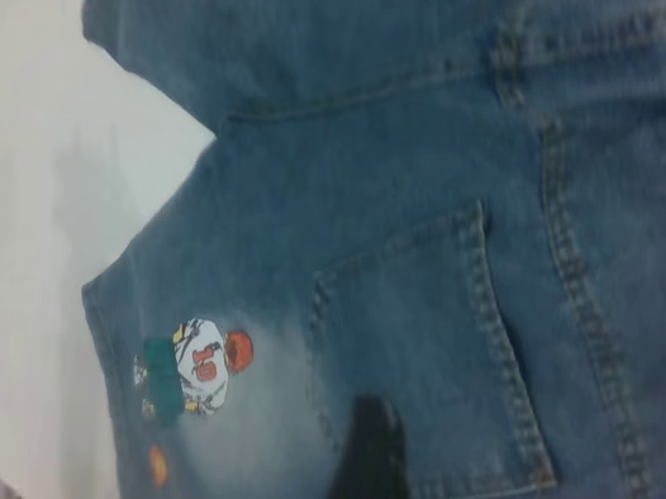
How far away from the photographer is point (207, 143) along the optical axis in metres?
0.492

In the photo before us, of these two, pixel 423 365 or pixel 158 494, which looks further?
pixel 158 494

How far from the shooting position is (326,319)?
0.390 m

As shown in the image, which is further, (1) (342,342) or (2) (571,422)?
(1) (342,342)

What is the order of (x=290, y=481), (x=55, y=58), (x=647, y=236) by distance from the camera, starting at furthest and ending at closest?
(x=55, y=58)
(x=290, y=481)
(x=647, y=236)

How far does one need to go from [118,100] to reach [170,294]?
0.179m

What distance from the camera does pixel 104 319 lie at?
605 mm

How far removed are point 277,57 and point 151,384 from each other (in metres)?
0.257

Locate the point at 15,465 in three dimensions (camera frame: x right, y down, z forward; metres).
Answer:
(-0.330, 0.225, 0.796)

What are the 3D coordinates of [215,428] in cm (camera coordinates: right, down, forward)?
(-7.4, 11.3, 48.3)

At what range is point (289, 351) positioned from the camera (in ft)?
1.372

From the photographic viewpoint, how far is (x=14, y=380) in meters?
0.786

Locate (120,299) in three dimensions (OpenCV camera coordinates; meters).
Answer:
(-0.161, 0.038, 0.578)

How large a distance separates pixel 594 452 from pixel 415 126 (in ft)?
0.500

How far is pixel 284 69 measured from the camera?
0.412m

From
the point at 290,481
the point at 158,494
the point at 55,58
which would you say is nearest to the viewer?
the point at 290,481

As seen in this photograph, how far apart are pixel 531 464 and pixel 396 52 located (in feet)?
0.612

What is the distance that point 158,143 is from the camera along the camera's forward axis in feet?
1.811

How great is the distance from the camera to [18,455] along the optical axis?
78.7cm

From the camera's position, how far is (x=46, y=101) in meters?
0.701

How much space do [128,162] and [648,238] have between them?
0.418 m

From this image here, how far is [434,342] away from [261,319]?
0.126 m

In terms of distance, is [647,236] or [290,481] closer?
[647,236]
